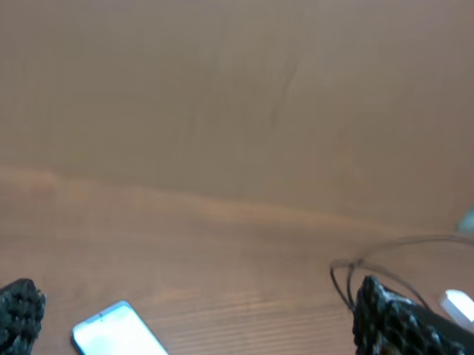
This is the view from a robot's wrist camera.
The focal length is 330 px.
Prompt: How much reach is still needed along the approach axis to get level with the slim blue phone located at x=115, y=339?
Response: 0.181 metres.

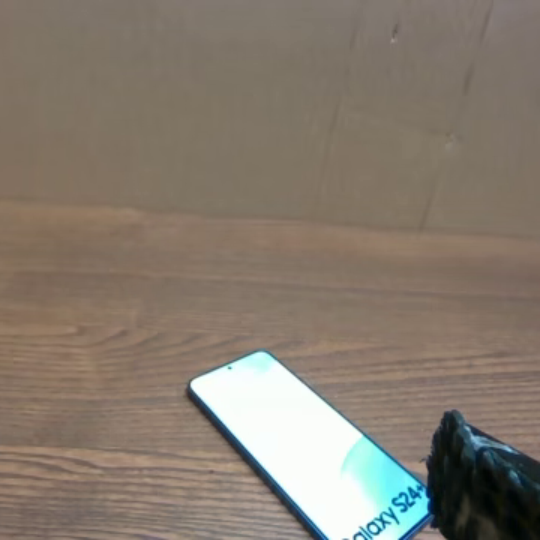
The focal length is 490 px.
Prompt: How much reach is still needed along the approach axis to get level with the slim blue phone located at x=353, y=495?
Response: 0.120 metres.

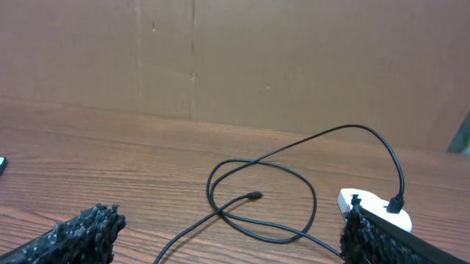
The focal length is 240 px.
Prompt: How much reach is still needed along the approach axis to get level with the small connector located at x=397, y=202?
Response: 0.152 metres.

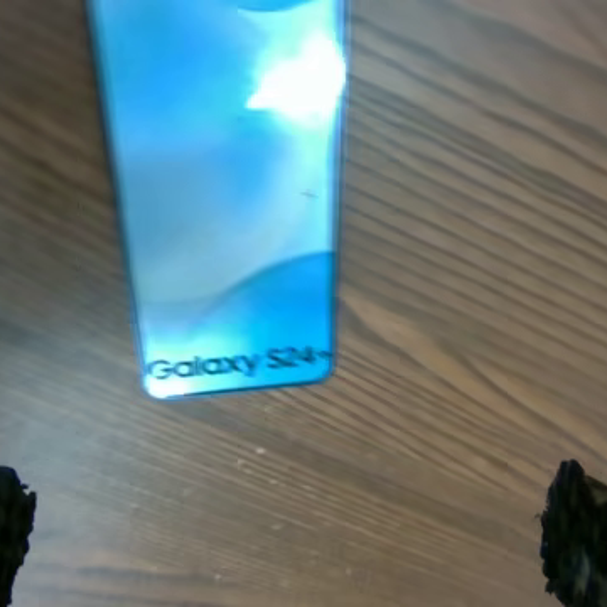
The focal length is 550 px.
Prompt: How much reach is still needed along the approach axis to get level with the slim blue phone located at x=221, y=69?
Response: 0.114 metres.

